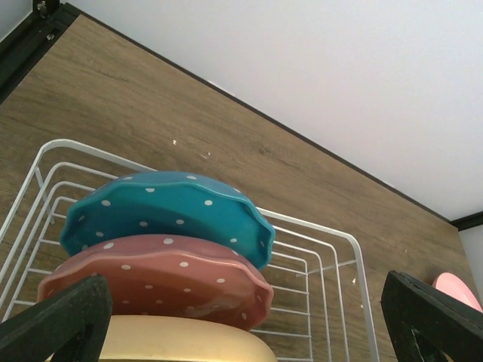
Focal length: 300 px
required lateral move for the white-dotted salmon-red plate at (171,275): left
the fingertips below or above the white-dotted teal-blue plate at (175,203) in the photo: below
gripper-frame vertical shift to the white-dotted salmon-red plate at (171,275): down 89 millimetres
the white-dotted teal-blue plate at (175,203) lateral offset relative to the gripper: left 59 millimetres
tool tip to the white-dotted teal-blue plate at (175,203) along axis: 149 millimetres
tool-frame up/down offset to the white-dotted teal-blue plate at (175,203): down 49 millimetres
